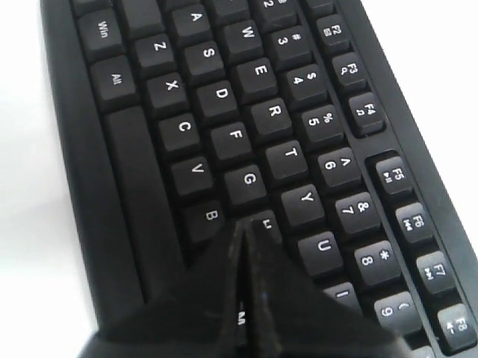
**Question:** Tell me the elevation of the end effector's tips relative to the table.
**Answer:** 3.9 cm.

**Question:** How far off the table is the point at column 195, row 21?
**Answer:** 2.1 cm.

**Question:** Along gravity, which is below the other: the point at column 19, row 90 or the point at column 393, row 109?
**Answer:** The point at column 19, row 90.

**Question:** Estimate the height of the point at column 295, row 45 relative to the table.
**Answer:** 2.3 cm.

